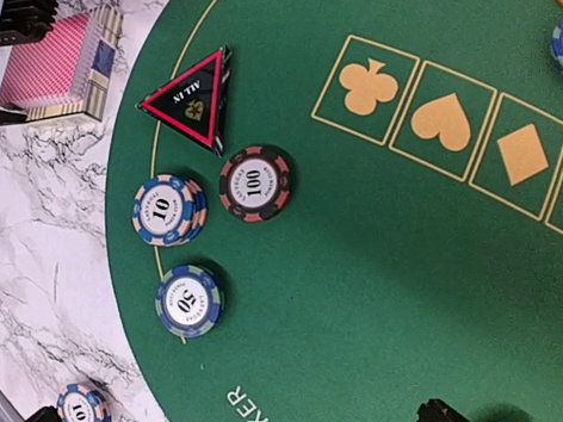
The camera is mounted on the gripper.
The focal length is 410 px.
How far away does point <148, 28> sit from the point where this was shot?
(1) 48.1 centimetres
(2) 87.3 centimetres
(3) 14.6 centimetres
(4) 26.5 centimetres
4
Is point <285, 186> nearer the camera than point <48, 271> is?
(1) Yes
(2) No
1
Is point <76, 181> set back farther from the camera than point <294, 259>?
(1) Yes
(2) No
1
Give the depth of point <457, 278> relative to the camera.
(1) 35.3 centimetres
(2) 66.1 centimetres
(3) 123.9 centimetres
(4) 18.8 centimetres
4
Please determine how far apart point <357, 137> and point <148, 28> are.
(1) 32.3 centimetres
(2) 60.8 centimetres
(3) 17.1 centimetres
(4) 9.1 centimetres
3
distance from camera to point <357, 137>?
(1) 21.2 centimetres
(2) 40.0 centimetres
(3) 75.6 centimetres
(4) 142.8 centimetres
1
